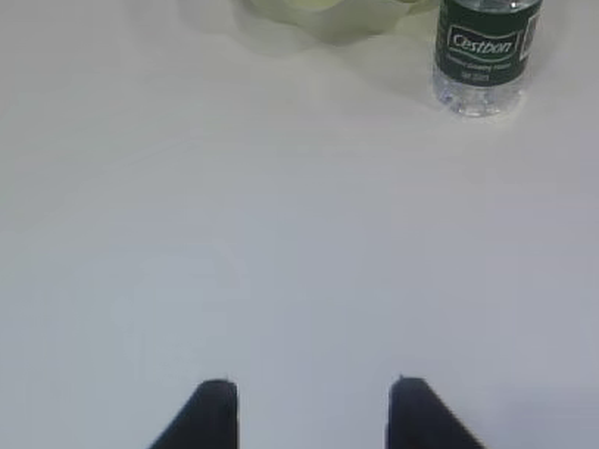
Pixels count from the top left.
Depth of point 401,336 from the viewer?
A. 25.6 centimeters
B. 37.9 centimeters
B. 37.9 centimeters
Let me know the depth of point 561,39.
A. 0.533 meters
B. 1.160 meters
A. 0.533 meters
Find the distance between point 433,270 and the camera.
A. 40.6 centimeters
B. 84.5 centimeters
A. 40.6 centimeters
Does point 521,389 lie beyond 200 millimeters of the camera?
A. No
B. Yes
B. Yes
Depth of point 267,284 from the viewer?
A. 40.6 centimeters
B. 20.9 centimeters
A. 40.6 centimeters
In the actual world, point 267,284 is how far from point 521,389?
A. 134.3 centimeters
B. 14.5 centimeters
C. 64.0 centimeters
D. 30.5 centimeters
B. 14.5 centimeters
